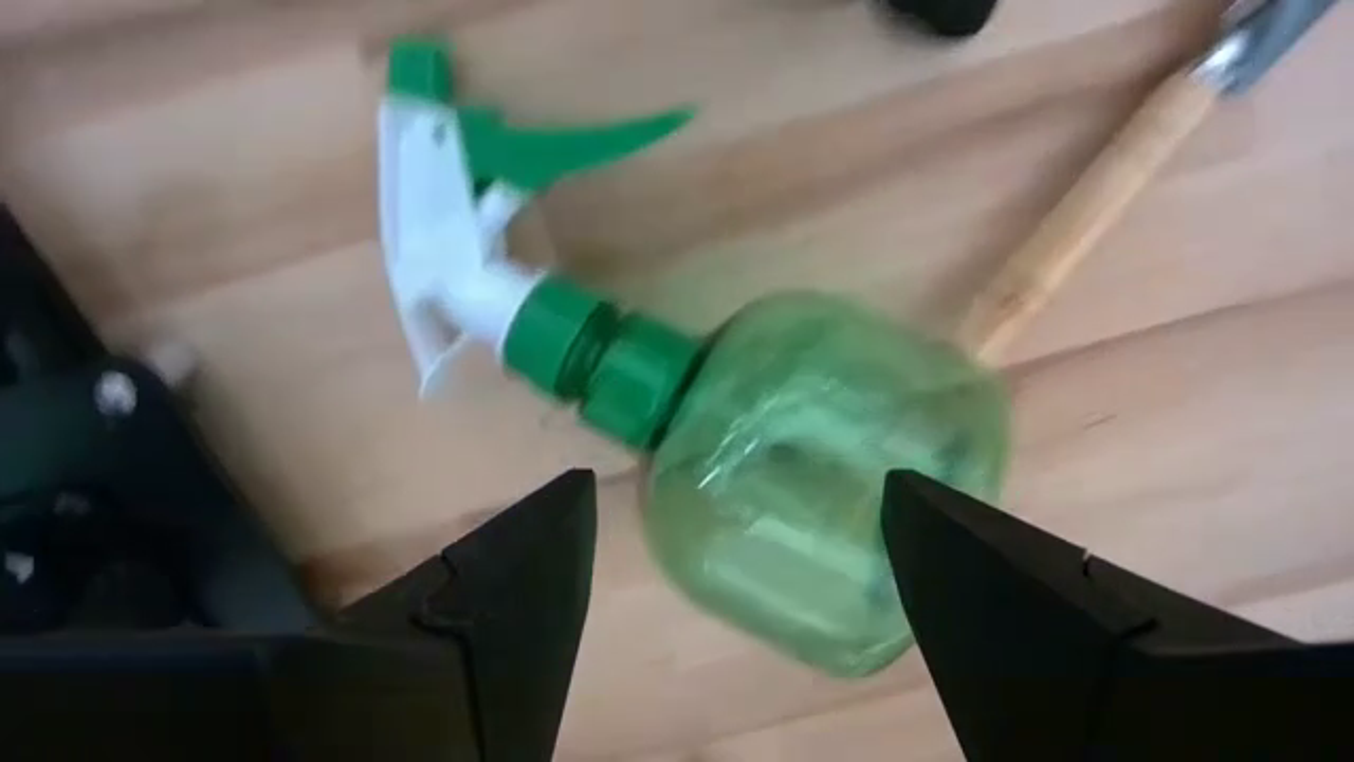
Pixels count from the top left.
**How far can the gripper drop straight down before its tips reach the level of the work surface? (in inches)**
4.2 inches

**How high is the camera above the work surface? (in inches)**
7.7 inches

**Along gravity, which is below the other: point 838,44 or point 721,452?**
point 838,44

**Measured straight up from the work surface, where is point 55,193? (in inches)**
0.0 inches

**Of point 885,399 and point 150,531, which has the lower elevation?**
point 150,531

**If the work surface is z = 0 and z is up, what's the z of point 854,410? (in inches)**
2.6 inches

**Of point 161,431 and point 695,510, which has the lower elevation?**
point 161,431

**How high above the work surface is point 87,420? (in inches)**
1.0 inches

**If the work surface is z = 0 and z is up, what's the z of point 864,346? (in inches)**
2.1 inches

